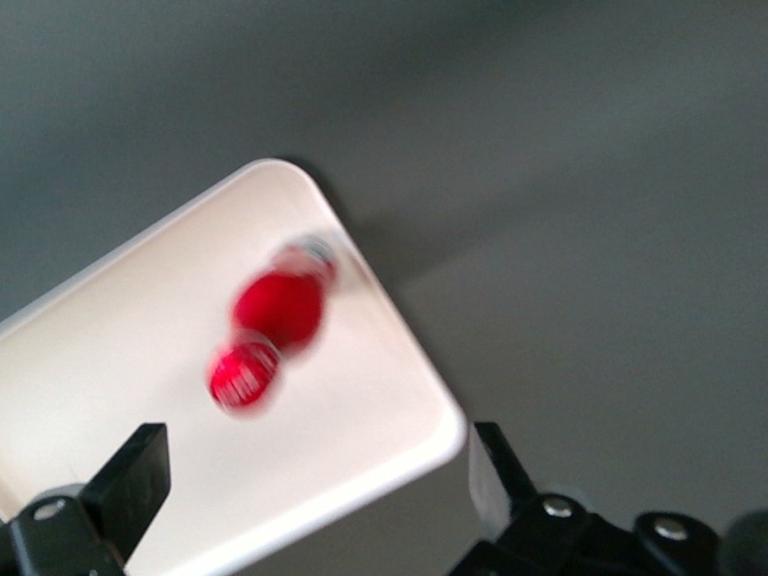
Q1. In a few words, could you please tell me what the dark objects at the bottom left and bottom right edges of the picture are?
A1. Black gripper fingers

Q2. how far from the tray at (74, 416) are the gripper tips right now
Use cm.
A2. roughly 34.7 centimeters

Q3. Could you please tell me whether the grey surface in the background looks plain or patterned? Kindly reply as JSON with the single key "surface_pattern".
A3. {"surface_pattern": "plain"}

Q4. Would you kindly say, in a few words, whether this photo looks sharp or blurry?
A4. Somewhat blurry

